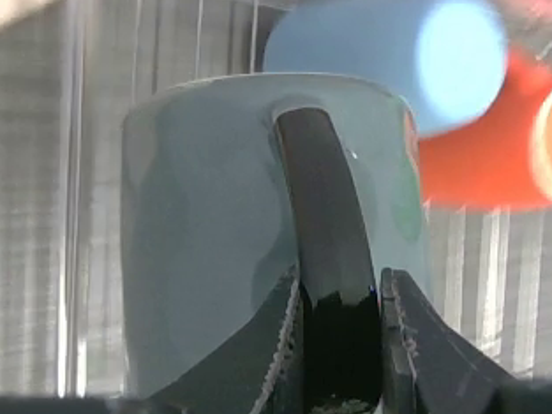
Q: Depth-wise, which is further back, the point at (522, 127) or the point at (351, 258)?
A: point at (522, 127)
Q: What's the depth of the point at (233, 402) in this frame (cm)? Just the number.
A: 7.8
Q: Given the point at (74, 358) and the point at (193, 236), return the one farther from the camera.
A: point at (74, 358)
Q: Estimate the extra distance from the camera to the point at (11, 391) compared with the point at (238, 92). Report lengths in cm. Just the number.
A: 17.3
